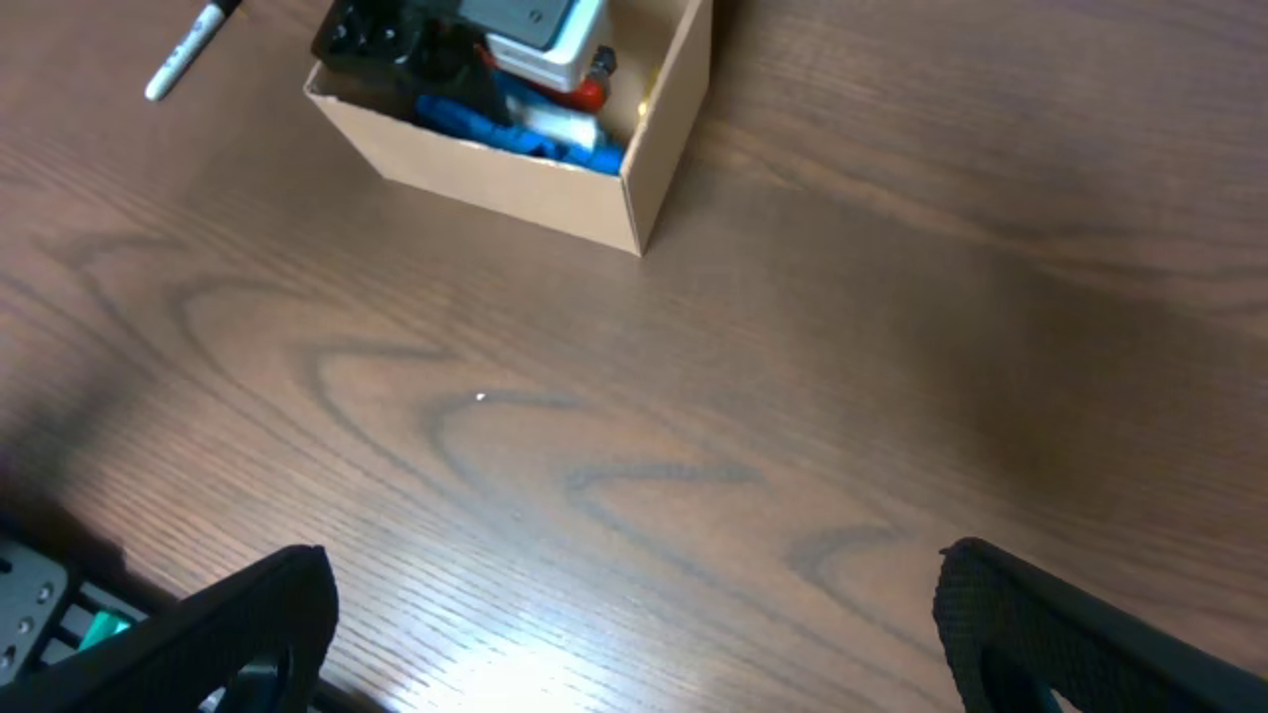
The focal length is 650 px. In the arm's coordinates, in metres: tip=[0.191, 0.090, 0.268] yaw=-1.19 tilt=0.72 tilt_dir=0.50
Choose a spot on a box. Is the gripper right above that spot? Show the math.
Box: at (569, 199)
Where the gripper would land: (680, 553)
Offset right in the image: about -0.055 m
Offset up in the image: about 0.188 m
Image right, in the arm's axes = (cos(yaw), sin(yaw)) = (cos(-1.19), sin(-1.19)) = (0.372, -0.928)
Image up, in the arm's axes = (-sin(yaw), cos(yaw)) = (0.928, 0.372)
Move = offset right * image right + offset up * image up = -0.055 * (0.372, -0.928) + 0.188 * (0.928, 0.372) = (0.154, 0.121) m
Goal = tip + move = (0.191, 0.090) + (0.154, 0.121) = (0.345, 0.211) m
Length of the move = sqrt(0.154^2 + 0.121^2) = 0.196 m
Lined up (within 0.02 m)? 0.196 >= 0.02, so no
